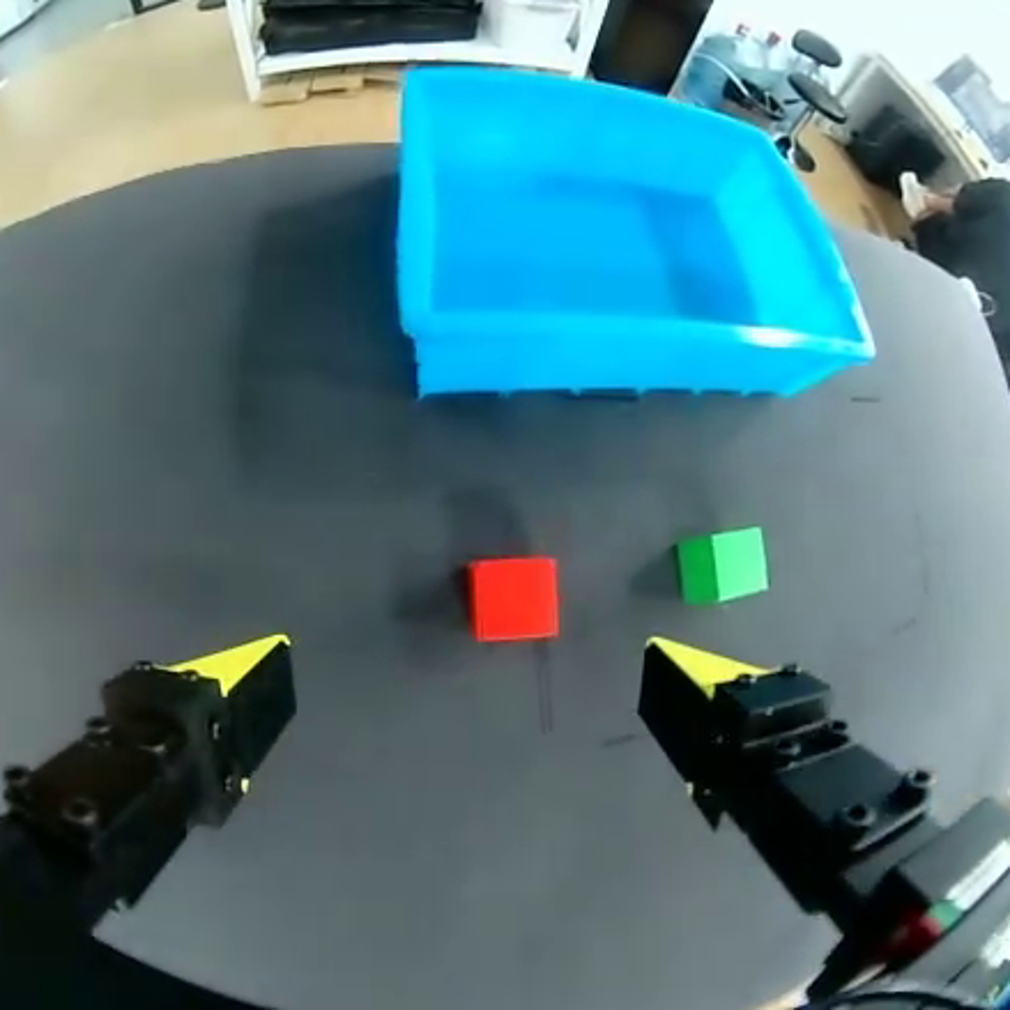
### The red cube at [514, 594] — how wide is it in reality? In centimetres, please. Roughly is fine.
3 centimetres

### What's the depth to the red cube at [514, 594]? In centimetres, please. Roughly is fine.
17 centimetres

